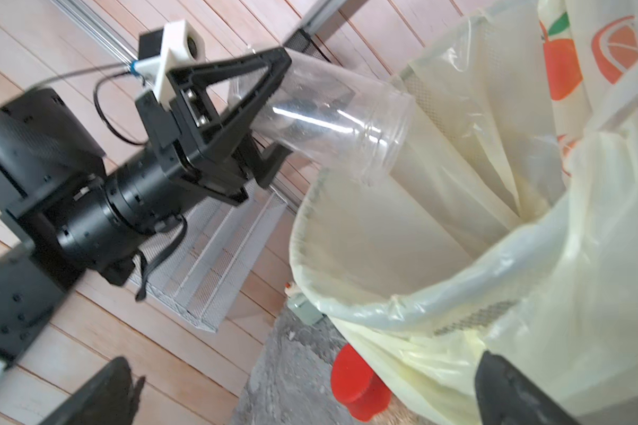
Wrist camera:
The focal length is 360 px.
The TCP must translate sideways to align with the bag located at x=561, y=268, by 8.6 centimeters right.
The TCP must translate sideways to align with the red lid, by 4.8 centimeters right.
In the pointing direction, the distance still to close between the jaws and the bag is 3.4 centimeters.
